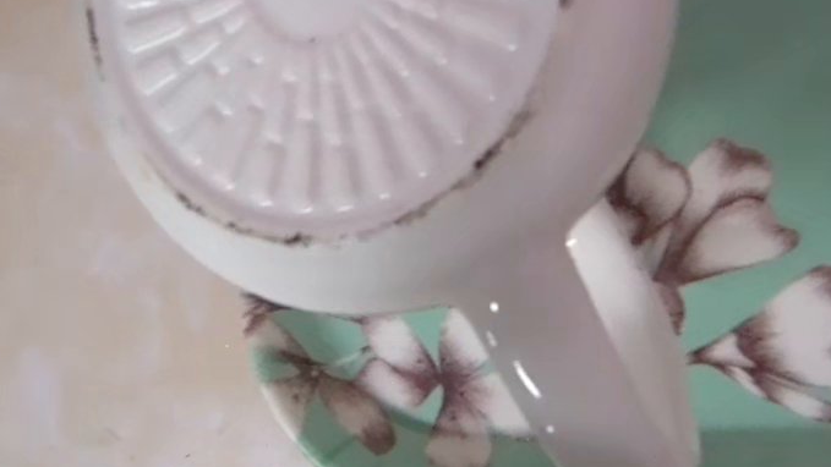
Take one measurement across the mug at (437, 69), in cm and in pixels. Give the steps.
Physical size ≈ 8.1 cm
Edge pixels: (95, 83), (666, 61)
Size in the image = √((666 − 95)² + (83 − 61)²) = 571 px
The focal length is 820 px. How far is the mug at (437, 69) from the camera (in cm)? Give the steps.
Depth = focal length × physical size / size in the image = 820 × 8.1 / 571 = 11.6 cm
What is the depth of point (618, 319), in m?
0.113
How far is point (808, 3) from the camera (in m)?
0.172
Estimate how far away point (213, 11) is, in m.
0.118
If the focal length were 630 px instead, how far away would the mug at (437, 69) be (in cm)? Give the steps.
Depth = focal length × physical size / size in the image = 630 × 8.1 / 571 = 8.9 cm
